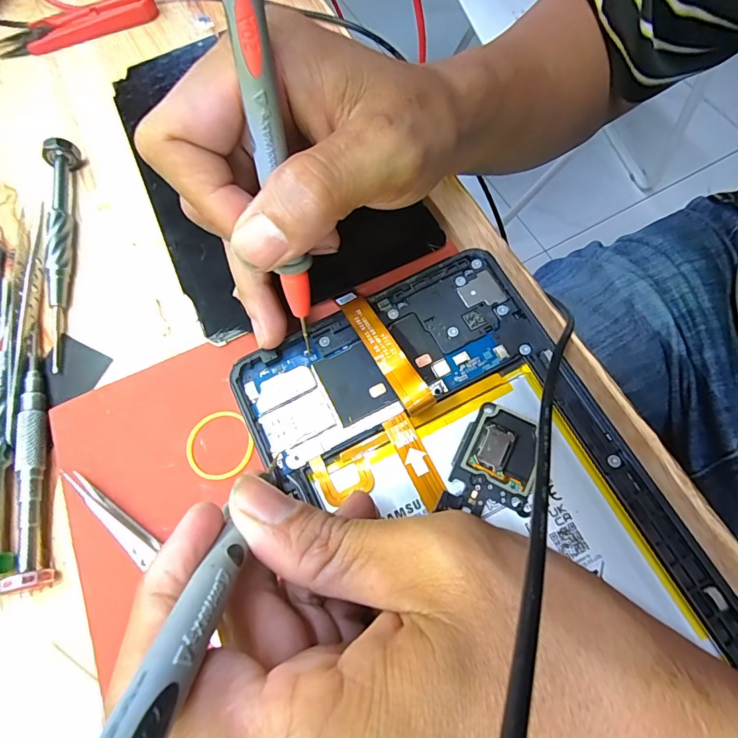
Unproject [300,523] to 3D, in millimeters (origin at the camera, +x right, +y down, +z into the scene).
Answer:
(-18, 41, 117)

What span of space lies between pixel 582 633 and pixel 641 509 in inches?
3.43

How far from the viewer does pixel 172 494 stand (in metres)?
0.17

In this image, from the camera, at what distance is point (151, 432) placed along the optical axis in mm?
184

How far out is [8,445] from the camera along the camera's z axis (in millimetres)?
186

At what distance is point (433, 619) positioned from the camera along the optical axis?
3.60 inches

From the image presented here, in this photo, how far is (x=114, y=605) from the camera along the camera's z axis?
0.16 metres

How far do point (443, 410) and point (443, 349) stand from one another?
26 millimetres

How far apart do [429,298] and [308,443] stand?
8.0 cm

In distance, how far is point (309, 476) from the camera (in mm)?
170

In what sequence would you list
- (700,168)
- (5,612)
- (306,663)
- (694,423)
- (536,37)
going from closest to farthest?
1. (306,663)
2. (5,612)
3. (536,37)
4. (694,423)
5. (700,168)

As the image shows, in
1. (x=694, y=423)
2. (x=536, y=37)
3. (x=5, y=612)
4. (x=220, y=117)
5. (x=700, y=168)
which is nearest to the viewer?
(x=220, y=117)

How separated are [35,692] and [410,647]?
16.1cm

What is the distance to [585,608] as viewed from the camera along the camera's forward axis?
9.5 centimetres

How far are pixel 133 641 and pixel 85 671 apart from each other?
103mm

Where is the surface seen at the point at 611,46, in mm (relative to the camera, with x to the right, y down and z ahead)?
(152, -203, 277)

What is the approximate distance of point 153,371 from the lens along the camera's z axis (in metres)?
0.19

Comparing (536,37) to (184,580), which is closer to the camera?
(184,580)

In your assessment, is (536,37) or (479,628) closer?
(479,628)

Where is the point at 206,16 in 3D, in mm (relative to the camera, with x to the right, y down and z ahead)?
(-104, -226, 282)

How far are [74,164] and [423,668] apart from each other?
0.29m

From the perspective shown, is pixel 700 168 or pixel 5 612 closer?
pixel 5 612

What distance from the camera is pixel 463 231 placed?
215 millimetres
